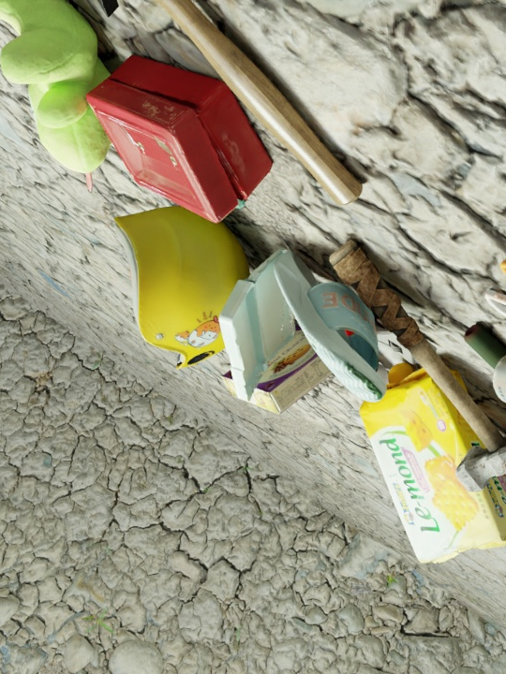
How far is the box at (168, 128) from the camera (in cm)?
87.0
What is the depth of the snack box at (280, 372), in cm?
125.8
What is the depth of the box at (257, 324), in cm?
112.0
